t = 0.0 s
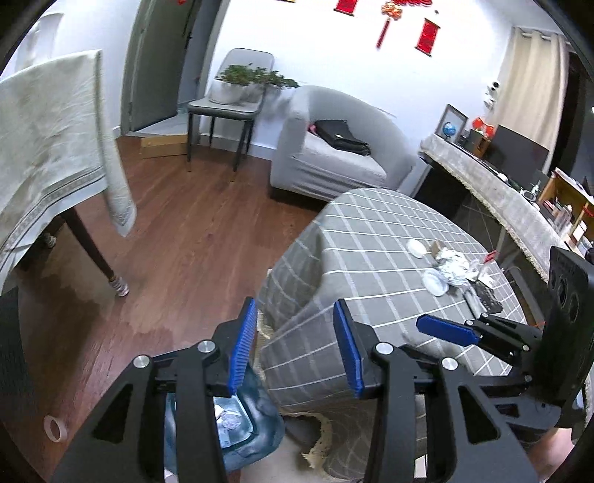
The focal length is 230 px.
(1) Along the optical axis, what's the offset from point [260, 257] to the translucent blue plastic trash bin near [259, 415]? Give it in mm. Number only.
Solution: -467
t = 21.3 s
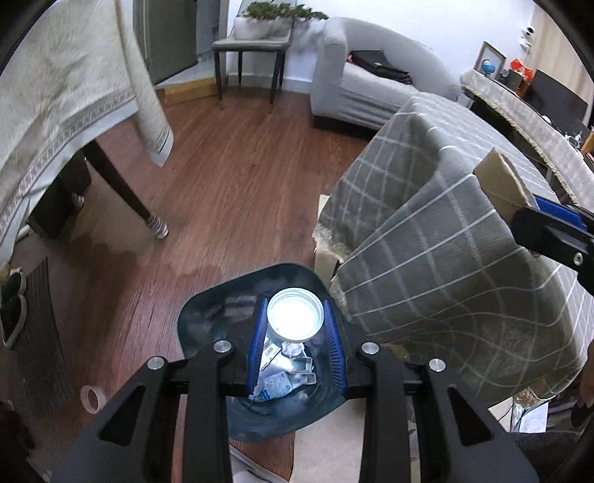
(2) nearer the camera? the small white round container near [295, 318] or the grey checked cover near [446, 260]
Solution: small white round container
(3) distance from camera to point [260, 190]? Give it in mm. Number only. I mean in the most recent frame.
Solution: 809
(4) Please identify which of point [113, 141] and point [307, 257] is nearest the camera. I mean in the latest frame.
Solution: point [307, 257]
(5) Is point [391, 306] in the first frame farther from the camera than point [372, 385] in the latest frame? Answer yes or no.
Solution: yes
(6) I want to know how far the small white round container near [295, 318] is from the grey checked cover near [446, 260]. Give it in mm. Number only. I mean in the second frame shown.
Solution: 127
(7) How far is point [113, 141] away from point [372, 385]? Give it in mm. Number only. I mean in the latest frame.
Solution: 1546
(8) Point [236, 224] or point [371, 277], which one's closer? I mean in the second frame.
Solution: point [371, 277]
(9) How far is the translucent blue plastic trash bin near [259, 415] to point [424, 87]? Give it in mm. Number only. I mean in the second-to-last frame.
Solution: 2074
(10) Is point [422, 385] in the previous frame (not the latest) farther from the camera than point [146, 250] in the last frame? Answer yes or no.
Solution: no
